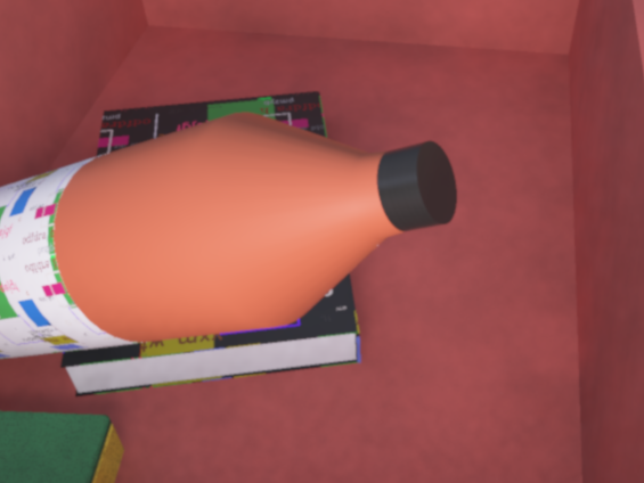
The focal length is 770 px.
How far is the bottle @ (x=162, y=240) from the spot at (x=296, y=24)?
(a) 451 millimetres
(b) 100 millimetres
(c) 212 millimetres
(a)
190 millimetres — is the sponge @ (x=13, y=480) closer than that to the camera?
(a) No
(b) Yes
(a)
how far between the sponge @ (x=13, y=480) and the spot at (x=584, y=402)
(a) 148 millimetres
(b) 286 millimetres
(b)
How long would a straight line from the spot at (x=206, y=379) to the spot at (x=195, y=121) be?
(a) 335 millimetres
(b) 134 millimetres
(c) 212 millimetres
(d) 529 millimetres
(c)
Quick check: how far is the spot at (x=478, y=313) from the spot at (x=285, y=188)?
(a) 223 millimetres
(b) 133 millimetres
(a)
